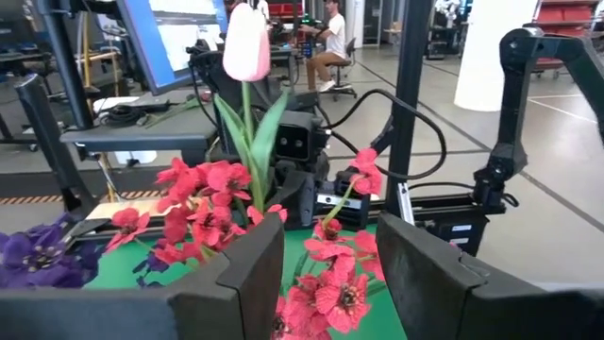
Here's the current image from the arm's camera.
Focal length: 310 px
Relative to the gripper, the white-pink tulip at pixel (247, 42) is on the left.
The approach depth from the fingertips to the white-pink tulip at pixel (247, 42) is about 10 cm.
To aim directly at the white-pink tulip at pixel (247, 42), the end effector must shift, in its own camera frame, up.
